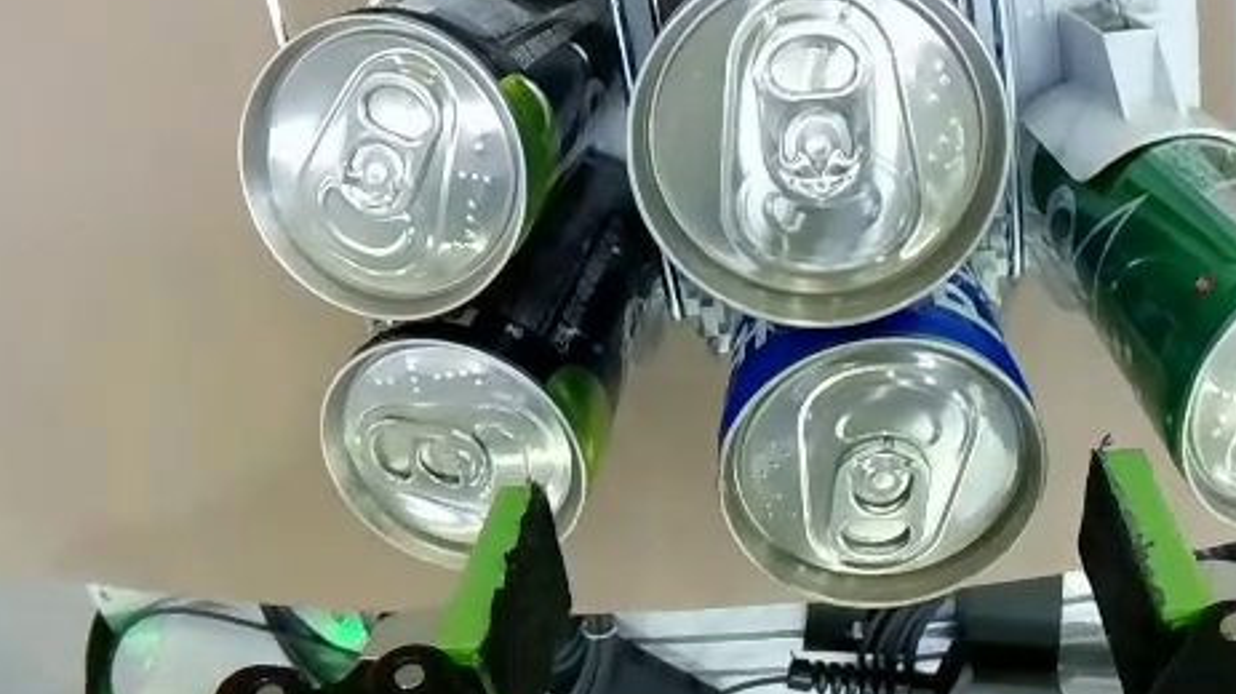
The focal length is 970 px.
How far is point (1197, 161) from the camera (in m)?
0.180
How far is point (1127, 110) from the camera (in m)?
0.212
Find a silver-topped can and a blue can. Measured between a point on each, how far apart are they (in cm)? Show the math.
Silver-topped can: at (820, 145), depth ≈ 12.7 cm
Blue can: at (882, 468), depth ≈ 14.4 cm
Gap in the image plane ≈ 4.9 cm
Depth gap = 14.4 − 12.7 = 1.7 cm
Straight-line distance = √(gap in the image plane² + depth gap²) = √(4.9² + 1.7²) = 5.2 cm
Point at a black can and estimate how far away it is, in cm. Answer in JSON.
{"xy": [471, 401], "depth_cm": 16.4}
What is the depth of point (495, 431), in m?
0.166
